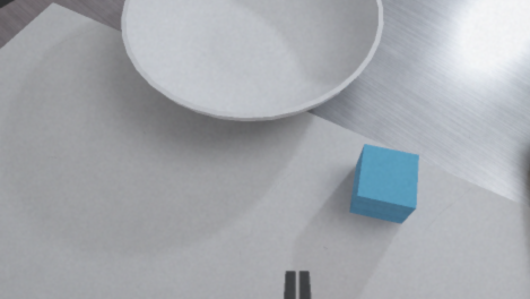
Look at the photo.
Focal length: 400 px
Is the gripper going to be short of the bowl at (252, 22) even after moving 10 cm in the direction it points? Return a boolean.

True

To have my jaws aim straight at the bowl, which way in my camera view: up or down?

up

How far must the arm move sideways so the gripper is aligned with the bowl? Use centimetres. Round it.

left 3

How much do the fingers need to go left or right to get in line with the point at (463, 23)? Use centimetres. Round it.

right 13

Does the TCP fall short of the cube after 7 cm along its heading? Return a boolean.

True

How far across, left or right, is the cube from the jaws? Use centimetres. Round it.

right 5

